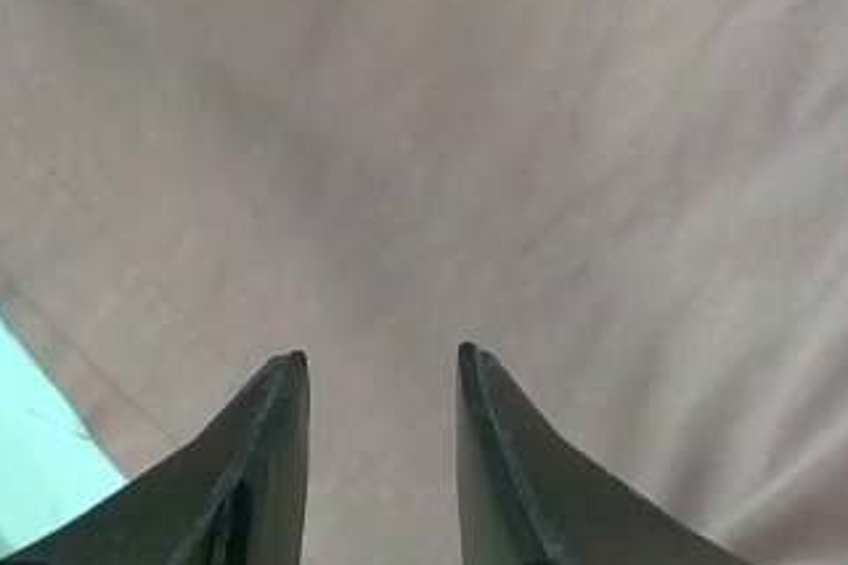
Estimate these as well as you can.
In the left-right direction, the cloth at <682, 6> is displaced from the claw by 7.3 centimeters to the right.
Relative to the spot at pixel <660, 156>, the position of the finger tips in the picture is lower.
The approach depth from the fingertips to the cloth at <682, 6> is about 12.4 centimeters.
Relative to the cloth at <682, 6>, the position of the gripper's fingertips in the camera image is lower.
